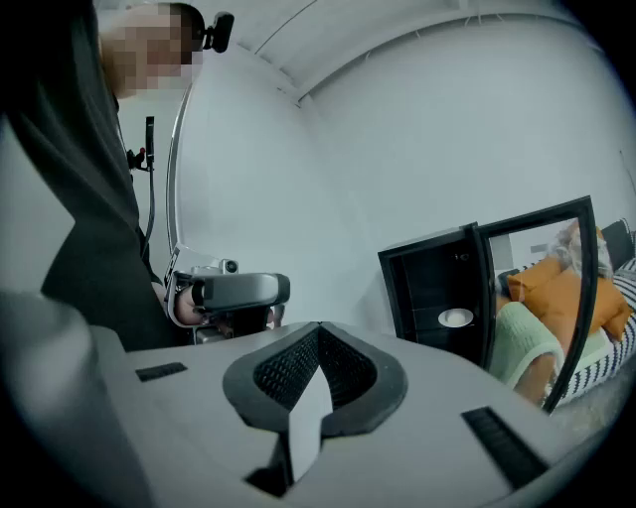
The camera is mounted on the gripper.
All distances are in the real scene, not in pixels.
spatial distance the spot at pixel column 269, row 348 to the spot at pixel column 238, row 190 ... 63.3 cm
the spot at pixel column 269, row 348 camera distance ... 6.7 cm
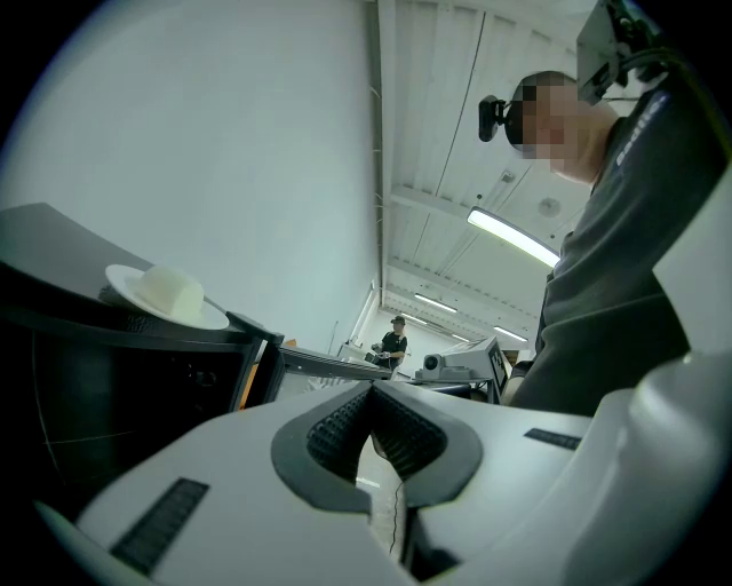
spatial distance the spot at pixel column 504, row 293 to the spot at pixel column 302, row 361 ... 393.9 cm
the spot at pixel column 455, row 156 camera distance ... 132.0 cm
